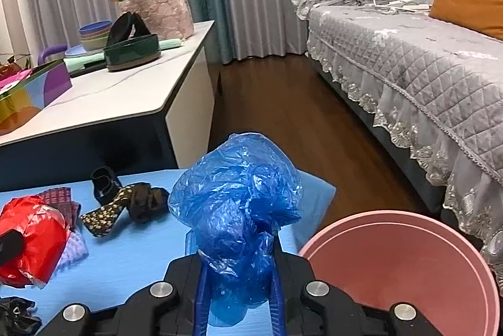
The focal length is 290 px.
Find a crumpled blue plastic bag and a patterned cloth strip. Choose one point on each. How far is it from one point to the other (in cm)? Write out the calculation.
Crumpled blue plastic bag: pixel (239, 204), depth: about 9.7 cm
Patterned cloth strip: pixel (106, 218), depth: about 30.9 cm
Offset across the image: about 16.1 cm
Depth offset = 30.9 - 9.7 = 21.2 cm
Distance = sqrt(offset across the image^2 + depth offset^2) = sqrt(16.1^2 + 21.2^2) = 26.6 cm
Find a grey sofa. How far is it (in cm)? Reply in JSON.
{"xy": [474, 82], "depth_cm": 37.5}
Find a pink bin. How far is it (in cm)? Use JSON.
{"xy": [408, 275], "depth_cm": 34.3}
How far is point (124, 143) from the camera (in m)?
0.383
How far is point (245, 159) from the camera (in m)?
0.113
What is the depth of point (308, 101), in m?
1.353
